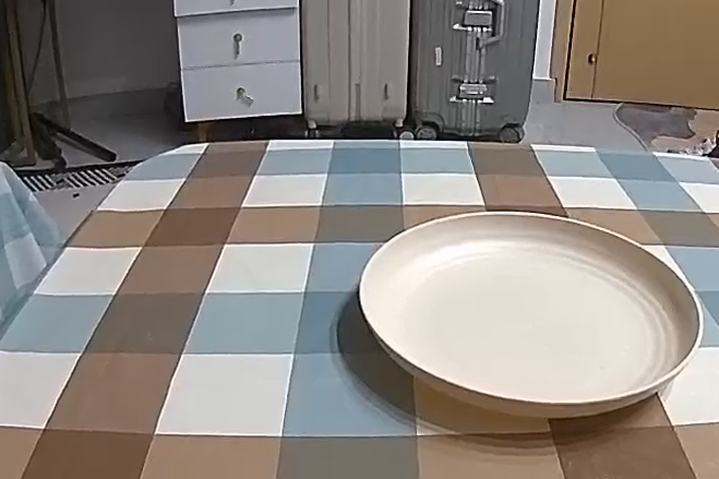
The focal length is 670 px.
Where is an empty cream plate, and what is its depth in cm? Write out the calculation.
Location: (531, 328)
Edge pixels: (360, 276), (689, 362)
Size in the image = √((689 − 360)² + (362 − 276)²) = 340 px
Physical size ≈ 19.5 cm
Depth = focal length × physical size ÷ size in the image = 670 × 19.5 ÷ 340 = 38.4 cm
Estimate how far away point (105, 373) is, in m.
0.34
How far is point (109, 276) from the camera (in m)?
0.42
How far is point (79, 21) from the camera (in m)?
1.86
